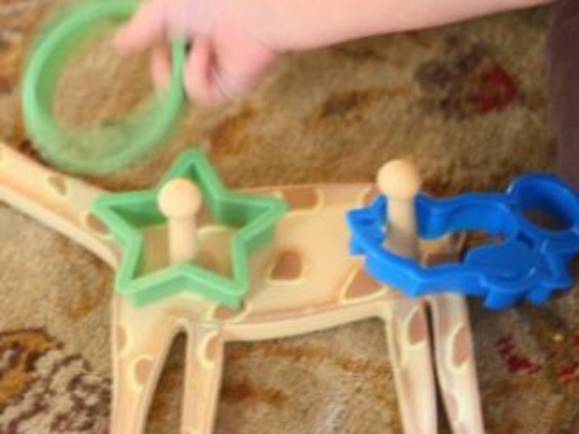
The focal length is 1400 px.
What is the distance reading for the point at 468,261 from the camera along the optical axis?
0.83m

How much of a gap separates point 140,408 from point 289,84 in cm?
28

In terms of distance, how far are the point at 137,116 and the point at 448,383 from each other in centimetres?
29

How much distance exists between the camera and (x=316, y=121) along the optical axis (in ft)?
3.17

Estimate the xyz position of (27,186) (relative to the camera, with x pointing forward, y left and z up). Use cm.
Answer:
(90, 17, 2)

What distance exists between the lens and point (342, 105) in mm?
974

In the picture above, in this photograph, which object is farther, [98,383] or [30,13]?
[30,13]

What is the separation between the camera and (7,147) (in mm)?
920

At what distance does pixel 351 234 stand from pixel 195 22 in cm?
16

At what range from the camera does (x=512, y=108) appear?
973 mm

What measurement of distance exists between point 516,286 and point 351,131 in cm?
19

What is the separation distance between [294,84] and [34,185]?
20 cm

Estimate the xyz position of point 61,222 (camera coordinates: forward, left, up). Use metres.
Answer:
(0.90, 0.15, 0.00)

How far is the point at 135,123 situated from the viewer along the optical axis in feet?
3.14

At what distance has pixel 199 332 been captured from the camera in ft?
2.77

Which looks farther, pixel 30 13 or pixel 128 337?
pixel 30 13

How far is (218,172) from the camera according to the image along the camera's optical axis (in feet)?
3.10

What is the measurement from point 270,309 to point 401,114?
0.20m

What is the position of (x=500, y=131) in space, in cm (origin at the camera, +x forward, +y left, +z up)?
(96, -14, 6)

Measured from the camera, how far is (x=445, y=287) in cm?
83
